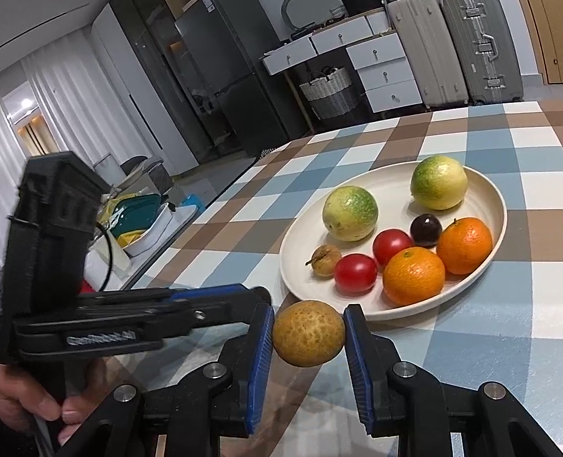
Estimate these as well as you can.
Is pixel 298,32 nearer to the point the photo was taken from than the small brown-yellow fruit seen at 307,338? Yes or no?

no

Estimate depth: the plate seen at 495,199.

19.5 centimeters or so.

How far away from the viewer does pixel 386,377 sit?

7.3 centimeters, roughly.

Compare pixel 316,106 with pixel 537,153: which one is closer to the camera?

Pixel 537,153, it seems.

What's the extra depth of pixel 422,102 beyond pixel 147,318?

149.0 centimeters farther.

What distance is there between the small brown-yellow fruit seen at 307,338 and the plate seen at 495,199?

19.4 centimeters

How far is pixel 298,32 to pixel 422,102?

Straight line: 99.7 centimeters.

